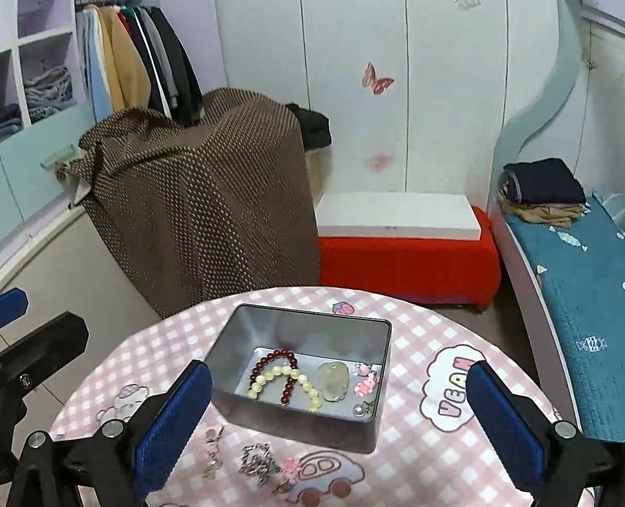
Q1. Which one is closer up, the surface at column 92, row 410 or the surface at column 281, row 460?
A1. surface at column 281, row 460

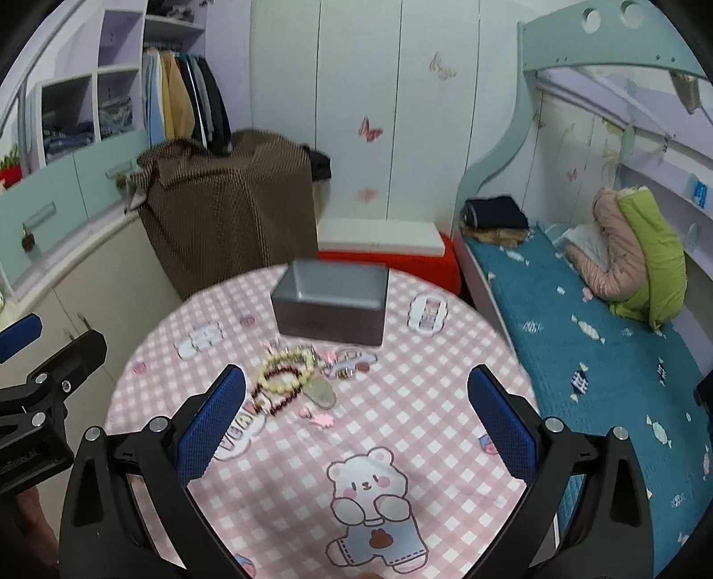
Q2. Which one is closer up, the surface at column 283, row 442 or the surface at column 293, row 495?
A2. surface at column 293, row 495

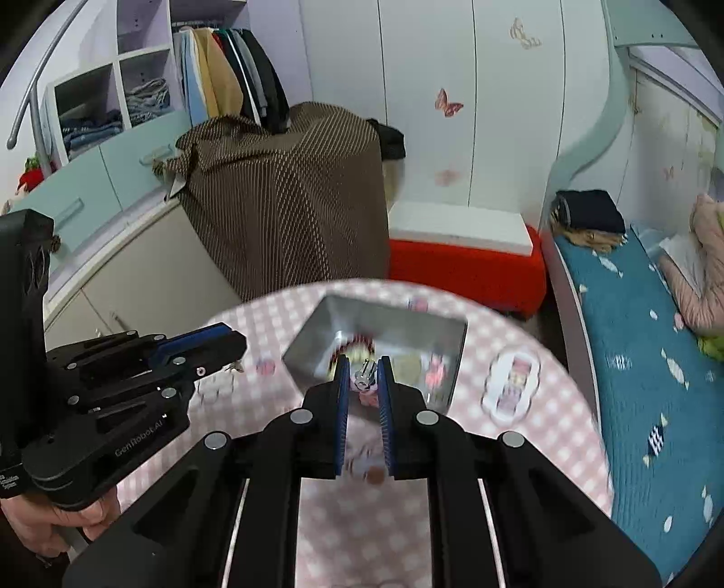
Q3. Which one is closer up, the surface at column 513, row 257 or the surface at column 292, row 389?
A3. surface at column 292, row 389

